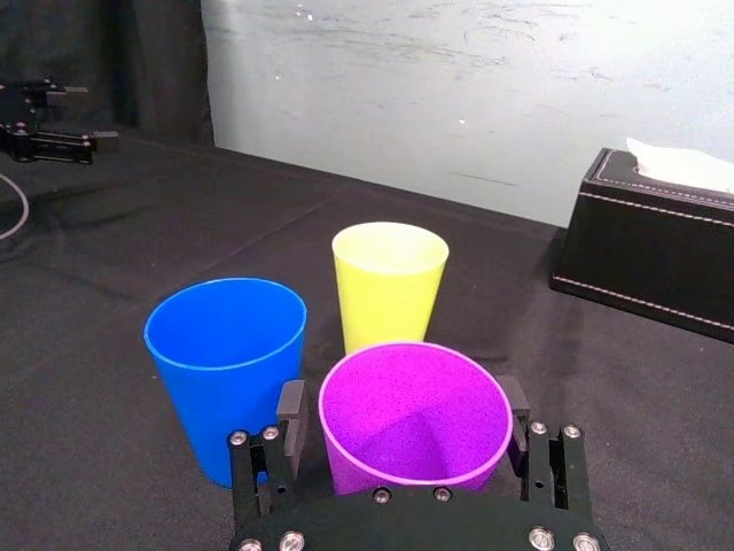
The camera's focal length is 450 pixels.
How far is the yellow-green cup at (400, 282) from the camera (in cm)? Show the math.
True span ≈ 5.4 cm
Opposite edges: (339, 290), (440, 278)
Apparent span = √((440 - 339)² + (290 - 278)²) = 102 px
Depth = focal length × true span / apparent span = 450 × 5.4 / 102 = 23.8 cm
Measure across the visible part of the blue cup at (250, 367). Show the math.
True span ≈ 5.4 cm
Opposite edges: (173, 402), (302, 345)
Apparent span = √((302 - 173)² + (402 - 345)²) = 141 px
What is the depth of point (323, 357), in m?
0.289
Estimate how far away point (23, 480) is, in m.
0.203
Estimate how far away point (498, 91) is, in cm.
70.6
